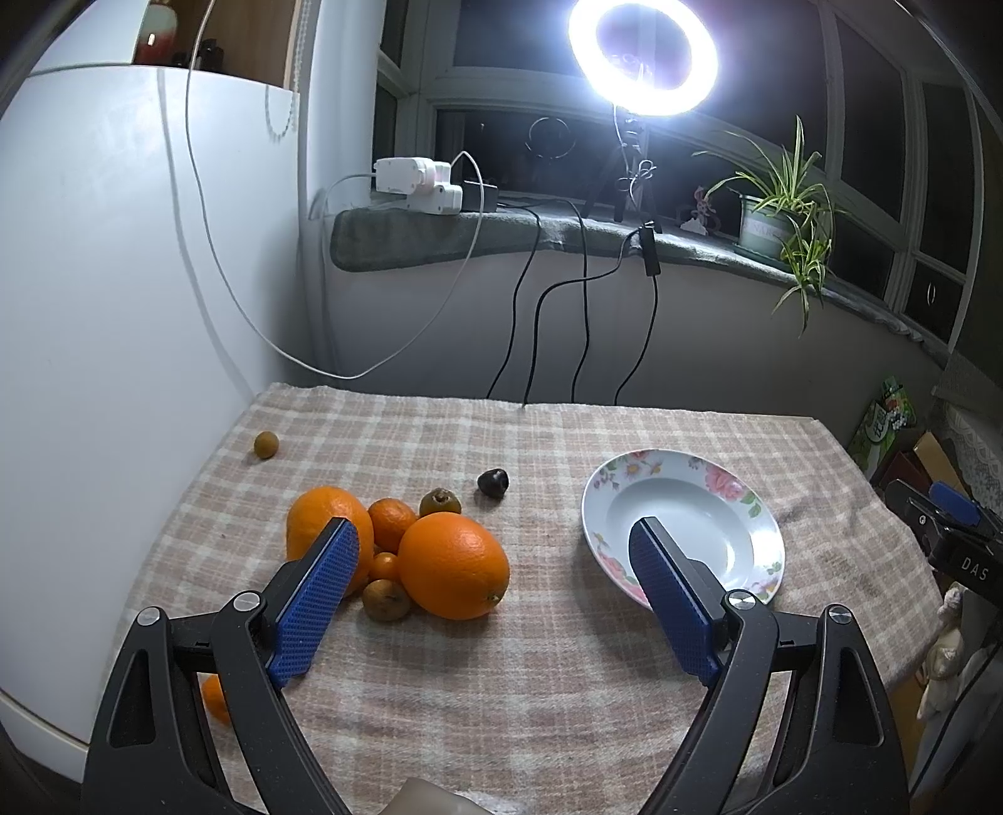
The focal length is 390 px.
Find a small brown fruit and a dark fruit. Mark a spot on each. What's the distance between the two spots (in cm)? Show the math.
Small brown fruit: at (384, 598), depth ≈ 21.0 cm
Dark fruit: at (440, 499), depth ≈ 28.0 cm
Offset across the image ≈ 5.6 cm
Depth offset = 28.0 - 21.0 = 7.0 cm
Straight-line distance = √(offset across the image² + depth offset²) = √(5.6² + 7.0²) = 9.0 cm
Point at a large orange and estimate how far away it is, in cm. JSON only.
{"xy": [454, 567], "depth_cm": 20.3}
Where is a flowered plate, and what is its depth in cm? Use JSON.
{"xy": [719, 521], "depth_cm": 29.0}
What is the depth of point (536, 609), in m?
0.235
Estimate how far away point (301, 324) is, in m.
0.520
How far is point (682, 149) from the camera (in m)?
0.926
